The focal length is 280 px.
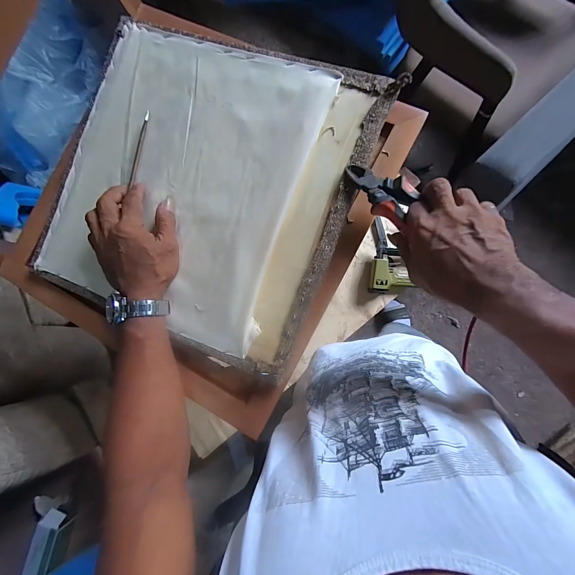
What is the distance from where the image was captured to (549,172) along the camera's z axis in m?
1.023

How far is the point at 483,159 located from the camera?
2.308 ft

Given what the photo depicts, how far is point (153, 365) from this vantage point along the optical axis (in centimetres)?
32.5

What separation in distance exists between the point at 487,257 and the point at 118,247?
0.390m

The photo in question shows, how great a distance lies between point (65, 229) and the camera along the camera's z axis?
15.91 inches

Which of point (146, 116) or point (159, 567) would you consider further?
point (146, 116)

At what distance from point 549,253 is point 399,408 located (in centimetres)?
121.6

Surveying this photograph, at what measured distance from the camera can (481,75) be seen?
68.3 cm

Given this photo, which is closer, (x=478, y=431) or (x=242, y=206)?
(x=478, y=431)

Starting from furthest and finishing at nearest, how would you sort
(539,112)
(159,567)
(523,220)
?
(523,220)
(539,112)
(159,567)

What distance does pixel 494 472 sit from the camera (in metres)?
0.203

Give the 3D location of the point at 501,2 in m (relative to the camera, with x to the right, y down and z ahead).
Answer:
(0.613, -0.817, 0.803)

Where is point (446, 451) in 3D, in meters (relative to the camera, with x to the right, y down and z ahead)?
(0.128, 0.132, 0.226)

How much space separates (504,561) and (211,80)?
53.3 cm

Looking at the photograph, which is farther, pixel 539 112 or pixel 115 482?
pixel 539 112

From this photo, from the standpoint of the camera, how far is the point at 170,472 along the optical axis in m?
0.309

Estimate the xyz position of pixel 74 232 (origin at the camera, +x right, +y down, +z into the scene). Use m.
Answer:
(-0.307, -0.080, 0.403)

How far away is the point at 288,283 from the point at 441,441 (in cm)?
21.8

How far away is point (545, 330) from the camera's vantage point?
9.25 inches

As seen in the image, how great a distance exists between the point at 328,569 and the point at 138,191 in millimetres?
412

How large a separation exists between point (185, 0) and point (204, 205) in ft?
4.219

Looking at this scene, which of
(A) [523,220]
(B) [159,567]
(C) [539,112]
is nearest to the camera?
(B) [159,567]

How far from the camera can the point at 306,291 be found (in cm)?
34.5
